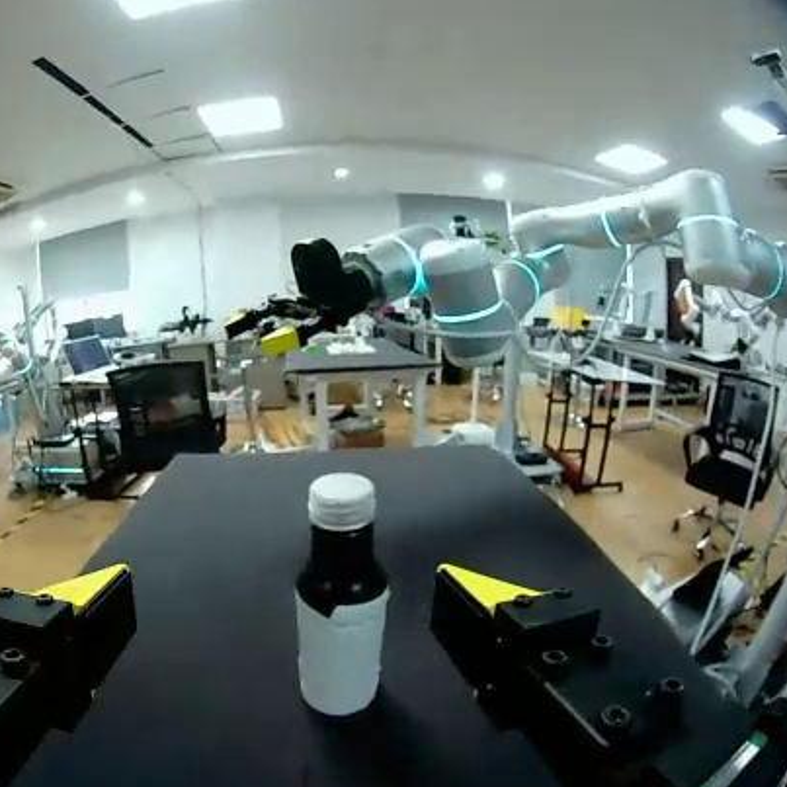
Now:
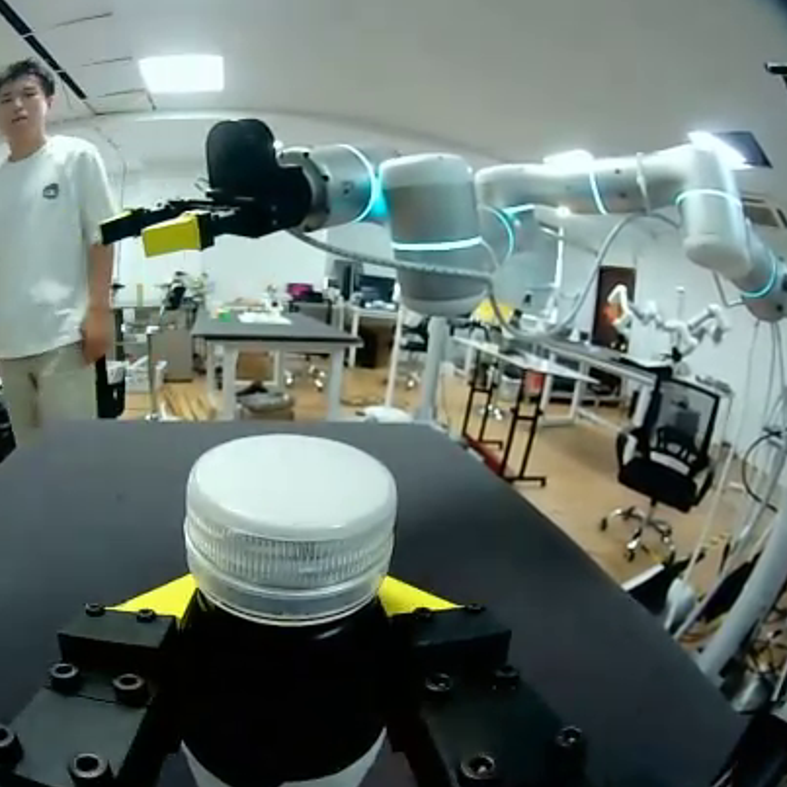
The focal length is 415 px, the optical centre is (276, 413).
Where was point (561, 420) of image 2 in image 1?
[640, 423]
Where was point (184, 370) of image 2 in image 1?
[278, 398]
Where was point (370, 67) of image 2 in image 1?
[416, 92]
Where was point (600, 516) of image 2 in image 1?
[672, 518]
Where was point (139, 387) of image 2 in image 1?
[237, 417]
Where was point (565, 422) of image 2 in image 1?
[644, 425]
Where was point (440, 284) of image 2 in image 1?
[472, 345]
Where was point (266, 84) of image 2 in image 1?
[322, 119]
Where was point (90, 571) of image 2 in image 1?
[231, 563]
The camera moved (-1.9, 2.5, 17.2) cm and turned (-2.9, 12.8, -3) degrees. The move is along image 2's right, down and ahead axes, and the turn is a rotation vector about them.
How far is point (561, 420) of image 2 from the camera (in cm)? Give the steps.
Same point in image 1: (640, 423)
Lens distortion: too large to triangulate
Depth ≈ 343.4 cm
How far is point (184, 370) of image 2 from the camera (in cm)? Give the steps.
Same point in image 1: (278, 398)
Lens distortion: small
With the camera's turn undone = (278, 398) rotated by (2.9, -12.8, 3) degrees = (185, 374)
Parallax in y = 374 − 370 = 4 px, too small to triangulate
Depth ≈ 357.3 cm
